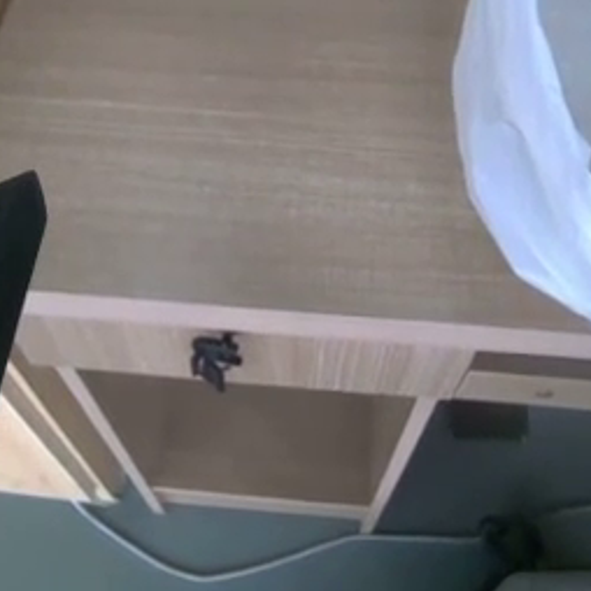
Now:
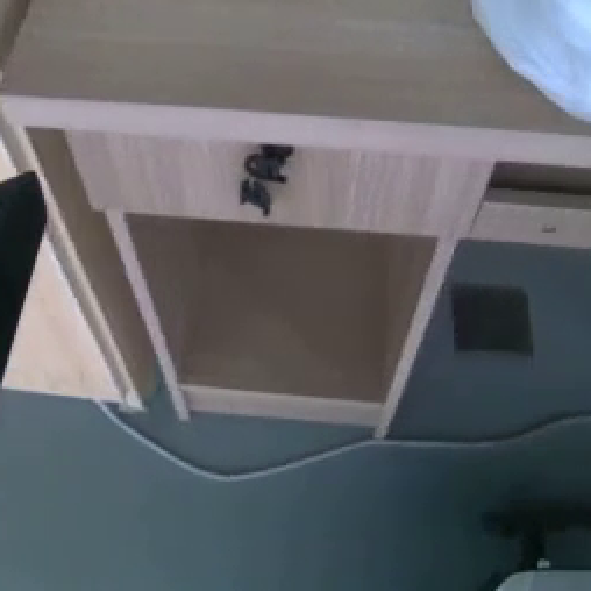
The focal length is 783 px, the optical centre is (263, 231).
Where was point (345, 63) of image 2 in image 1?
[310, 238]
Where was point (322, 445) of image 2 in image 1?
[304, 540]
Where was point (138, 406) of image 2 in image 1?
[108, 498]
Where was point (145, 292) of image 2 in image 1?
[102, 421]
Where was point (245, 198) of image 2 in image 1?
[196, 372]
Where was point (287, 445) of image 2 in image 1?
[267, 540]
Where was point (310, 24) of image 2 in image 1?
[271, 184]
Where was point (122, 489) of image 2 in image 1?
out of view
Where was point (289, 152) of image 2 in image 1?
[247, 333]
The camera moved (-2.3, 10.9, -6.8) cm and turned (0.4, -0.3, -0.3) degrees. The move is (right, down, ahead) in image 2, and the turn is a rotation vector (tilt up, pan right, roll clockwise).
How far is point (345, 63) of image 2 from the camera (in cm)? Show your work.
Same point in image 1: (310, 238)
Lens distortion: small
Without the rotation = (310, 238) rotated by (-0.4, 0.3, 0.3) degrees = (314, 244)
Parallax in y = 244 - 63 = 181 px
Pixels from centre = 244 - 231 = 13 px
Depth = (focal length × move down - pixels from centre × move ahead) / parallax = (783 × 10.9 - 13 × (-6.8)) / 181 = (8534.7 - (-88.4)) / 181 = 8623.1 / 181 = 47.6 cm
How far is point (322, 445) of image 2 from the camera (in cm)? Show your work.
Same point in image 1: (304, 540)
Lens distortion: small
Without the rotation = (304, 540) rotated by (-0.4, 0.3, 0.3) degrees = (307, 547)
Parallax in y = 547 - 445 = 102 px
Pixels from centre = 547 - 231 = 316 px
Depth = (focal length × move down - pixels from centre × move ahead) / parallax = (783 × 10.9 - 316 × (-6.8)) / 102 = (8534.7 - (-2148.8)) / 102 = 10683.5 / 102 = 104.7 cm
